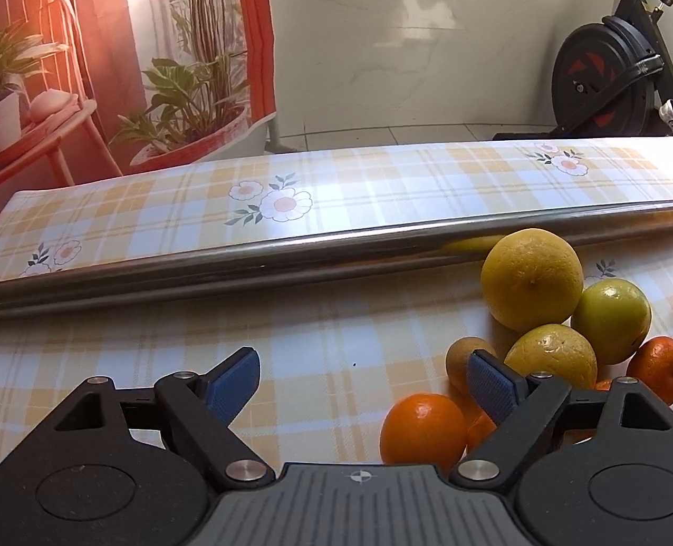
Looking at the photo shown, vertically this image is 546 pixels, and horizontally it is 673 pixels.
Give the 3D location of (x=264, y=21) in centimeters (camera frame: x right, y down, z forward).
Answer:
(-18.9, -62.1, 82.7)

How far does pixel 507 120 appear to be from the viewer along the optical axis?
136.7 cm

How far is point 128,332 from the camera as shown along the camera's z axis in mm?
209

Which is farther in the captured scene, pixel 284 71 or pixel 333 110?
pixel 333 110

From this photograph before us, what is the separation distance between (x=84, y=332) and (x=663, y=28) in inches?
62.26

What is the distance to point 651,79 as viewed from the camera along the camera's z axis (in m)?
0.714

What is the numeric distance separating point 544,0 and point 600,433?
1.516 meters

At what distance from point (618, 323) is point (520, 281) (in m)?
0.059

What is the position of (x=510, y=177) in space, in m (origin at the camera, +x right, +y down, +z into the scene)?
(0.147, -0.081, 0.305)

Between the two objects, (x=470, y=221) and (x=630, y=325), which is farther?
(x=470, y=221)

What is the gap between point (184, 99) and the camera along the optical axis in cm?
77.4

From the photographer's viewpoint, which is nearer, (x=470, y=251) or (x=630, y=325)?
(x=630, y=325)

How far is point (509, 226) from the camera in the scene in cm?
22.2

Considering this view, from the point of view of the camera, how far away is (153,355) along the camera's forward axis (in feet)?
0.655

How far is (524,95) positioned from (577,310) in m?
1.440

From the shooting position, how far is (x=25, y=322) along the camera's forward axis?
0.688ft

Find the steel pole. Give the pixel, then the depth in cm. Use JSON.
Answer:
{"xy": [316, 257], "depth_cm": 21.6}

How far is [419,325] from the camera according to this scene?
0.689 feet
